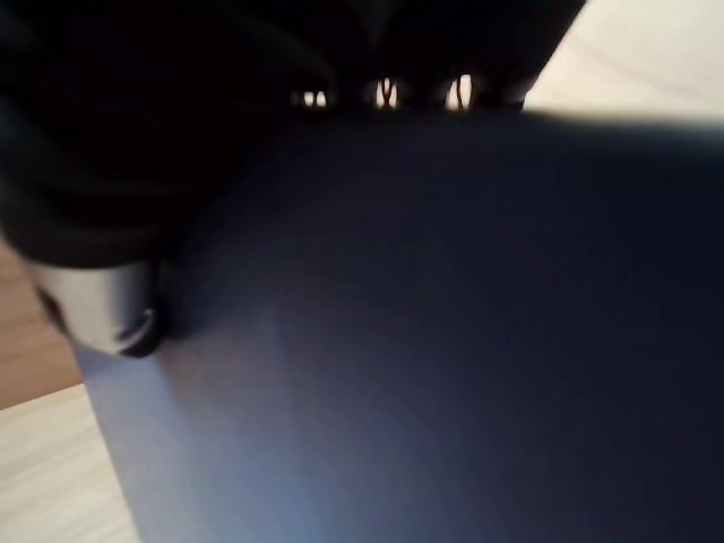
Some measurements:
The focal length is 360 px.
Which has the larger distance to the camera, the surface at x=446, y=205 or the surface at x=175, y=382? the surface at x=175, y=382
please estimate depth for the surface at x=344, y=296 6.1 cm
How far does the camera sit from the surface at x=203, y=227? 7.5 cm
How long would a straight line from the surface at x=295, y=261 to the surface at x=344, y=296 be? 1.2 cm
What's the distance to the surface at x=295, y=261 from the camera position? 6.6 cm
